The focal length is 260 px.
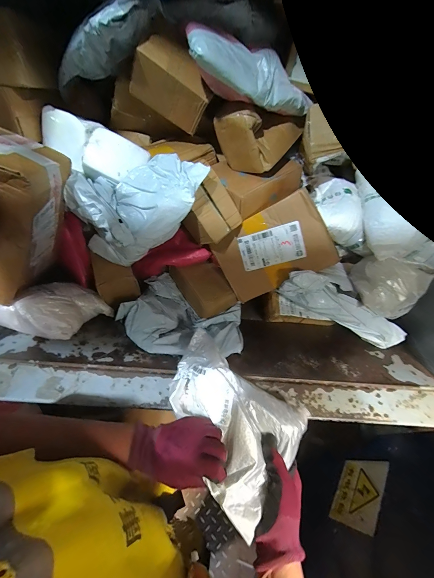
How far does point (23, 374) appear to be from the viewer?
1.500 feet

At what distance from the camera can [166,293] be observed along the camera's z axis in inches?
24.59

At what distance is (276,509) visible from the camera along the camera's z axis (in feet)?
1.060

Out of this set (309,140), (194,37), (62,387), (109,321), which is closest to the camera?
(194,37)

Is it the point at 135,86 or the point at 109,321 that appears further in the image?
the point at 109,321

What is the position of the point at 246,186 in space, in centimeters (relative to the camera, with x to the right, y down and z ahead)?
(6.0, -21.1, 53.1)

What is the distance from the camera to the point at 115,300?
0.576 meters

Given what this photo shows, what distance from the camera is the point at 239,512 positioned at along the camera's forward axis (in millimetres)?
332

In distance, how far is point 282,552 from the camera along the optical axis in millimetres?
296

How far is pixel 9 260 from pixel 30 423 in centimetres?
26.7

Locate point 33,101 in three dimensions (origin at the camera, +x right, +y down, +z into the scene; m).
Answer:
(-0.381, -0.390, 0.537)

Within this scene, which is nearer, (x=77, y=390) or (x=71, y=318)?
(x=77, y=390)

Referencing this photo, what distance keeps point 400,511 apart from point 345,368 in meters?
0.278

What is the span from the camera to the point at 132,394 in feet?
1.498

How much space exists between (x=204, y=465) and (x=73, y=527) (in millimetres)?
172

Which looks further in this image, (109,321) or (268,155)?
(109,321)

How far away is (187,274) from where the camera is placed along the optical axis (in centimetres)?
61.4

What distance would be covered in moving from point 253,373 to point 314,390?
0.114 m

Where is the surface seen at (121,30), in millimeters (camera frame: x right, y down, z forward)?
(-152, -412, 410)

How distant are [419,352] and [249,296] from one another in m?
0.412

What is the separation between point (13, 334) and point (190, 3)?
688 mm

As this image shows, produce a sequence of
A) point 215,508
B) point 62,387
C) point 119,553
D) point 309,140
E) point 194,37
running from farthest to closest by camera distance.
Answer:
1. point 215,508
2. point 309,140
3. point 62,387
4. point 194,37
5. point 119,553

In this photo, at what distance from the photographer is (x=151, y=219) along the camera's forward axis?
0.468 meters
